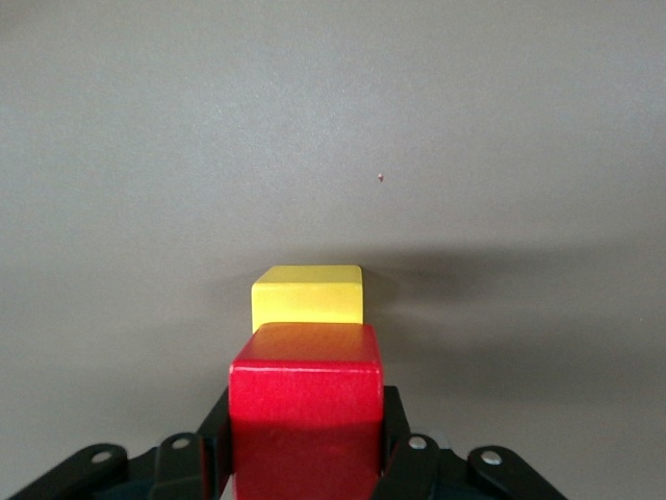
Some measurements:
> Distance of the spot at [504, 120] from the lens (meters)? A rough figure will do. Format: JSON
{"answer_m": 0.20}
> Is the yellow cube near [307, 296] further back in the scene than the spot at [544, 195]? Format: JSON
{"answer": false}
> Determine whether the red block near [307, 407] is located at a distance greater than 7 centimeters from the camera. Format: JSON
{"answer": true}
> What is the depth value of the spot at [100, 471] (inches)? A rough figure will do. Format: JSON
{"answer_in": 4}
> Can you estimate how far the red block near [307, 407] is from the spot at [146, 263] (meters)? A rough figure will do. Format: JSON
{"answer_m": 0.14}
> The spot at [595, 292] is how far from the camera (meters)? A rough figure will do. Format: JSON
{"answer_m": 0.22}
